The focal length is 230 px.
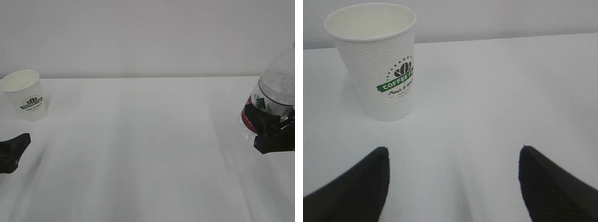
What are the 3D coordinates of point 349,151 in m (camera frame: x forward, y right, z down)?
(0.243, -0.108, 0.051)

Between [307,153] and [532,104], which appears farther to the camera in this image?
[532,104]

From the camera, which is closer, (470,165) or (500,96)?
(470,165)

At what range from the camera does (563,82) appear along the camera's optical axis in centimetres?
34.9

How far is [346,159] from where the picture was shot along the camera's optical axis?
0.774 ft

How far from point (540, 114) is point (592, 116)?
0.221ft

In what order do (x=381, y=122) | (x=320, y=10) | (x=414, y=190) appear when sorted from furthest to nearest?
1. (x=320, y=10)
2. (x=381, y=122)
3. (x=414, y=190)

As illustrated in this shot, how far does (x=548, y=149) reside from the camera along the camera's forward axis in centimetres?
25.3

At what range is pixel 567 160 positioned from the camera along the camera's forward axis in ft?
0.800

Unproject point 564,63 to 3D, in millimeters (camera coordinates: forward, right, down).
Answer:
(392, 194, -69)

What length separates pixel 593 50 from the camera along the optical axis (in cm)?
43.0

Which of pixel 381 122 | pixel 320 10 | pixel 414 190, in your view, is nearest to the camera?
pixel 414 190

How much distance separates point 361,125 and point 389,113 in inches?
1.47

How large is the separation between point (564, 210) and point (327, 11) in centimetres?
43.5

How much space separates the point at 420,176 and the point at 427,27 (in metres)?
0.305

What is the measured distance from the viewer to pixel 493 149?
0.251 metres

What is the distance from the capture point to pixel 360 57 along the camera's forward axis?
0.203 meters

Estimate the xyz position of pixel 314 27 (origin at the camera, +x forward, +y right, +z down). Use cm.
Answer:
(39.5, -23.5, -13.2)

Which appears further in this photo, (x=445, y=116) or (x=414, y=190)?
(x=445, y=116)

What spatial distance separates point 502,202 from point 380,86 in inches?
6.38

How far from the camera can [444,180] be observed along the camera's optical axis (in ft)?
0.727

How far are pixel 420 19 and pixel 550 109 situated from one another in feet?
0.911

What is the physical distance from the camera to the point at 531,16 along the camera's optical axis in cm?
46.6
